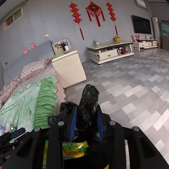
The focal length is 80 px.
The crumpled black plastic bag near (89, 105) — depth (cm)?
Approx. 11.4 cm.
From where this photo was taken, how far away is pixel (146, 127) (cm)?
Approx. 51.9 cm.
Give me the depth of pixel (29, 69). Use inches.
Approx. 58.3 in.
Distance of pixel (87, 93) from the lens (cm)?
Approx. 12.6 cm.
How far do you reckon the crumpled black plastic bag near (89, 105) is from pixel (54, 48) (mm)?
Approx. 2123 mm.
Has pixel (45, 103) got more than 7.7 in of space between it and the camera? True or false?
True.
